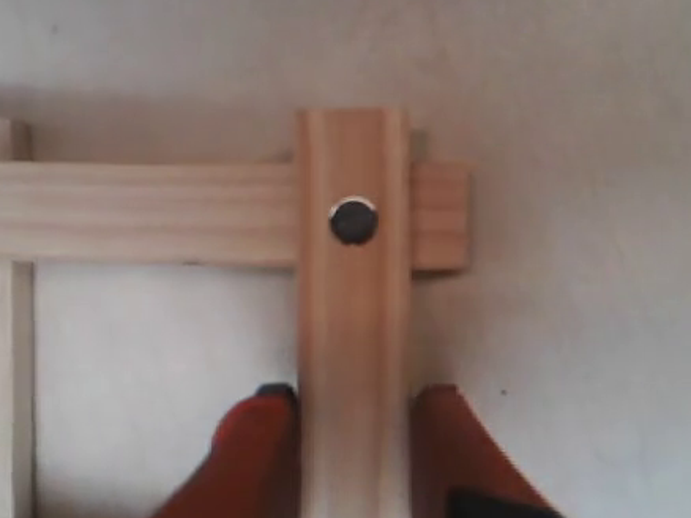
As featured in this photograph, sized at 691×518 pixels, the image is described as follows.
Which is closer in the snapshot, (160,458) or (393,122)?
(393,122)

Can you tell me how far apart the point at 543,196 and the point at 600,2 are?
33 mm

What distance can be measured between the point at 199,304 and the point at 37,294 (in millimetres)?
32

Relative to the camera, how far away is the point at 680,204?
0.126 meters

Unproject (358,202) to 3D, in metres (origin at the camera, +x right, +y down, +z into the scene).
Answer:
(0.002, -0.008, 0.114)

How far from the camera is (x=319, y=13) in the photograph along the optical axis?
138 millimetres

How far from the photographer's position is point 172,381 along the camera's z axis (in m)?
0.143

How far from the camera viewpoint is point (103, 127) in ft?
0.472

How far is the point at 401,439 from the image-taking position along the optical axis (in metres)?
0.097

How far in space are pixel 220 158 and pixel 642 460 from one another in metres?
0.089

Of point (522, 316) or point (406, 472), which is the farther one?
point (522, 316)

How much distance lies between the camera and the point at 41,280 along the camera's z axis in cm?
14.5

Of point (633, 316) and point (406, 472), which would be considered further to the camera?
point (633, 316)

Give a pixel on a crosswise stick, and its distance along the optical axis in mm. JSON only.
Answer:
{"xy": [119, 212], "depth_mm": 122}

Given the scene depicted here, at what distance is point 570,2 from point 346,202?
0.172 feet

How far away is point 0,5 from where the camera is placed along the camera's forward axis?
148 millimetres

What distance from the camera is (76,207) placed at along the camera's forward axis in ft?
0.404

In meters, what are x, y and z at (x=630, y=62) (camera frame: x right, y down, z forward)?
(0.047, -0.032, 0.127)
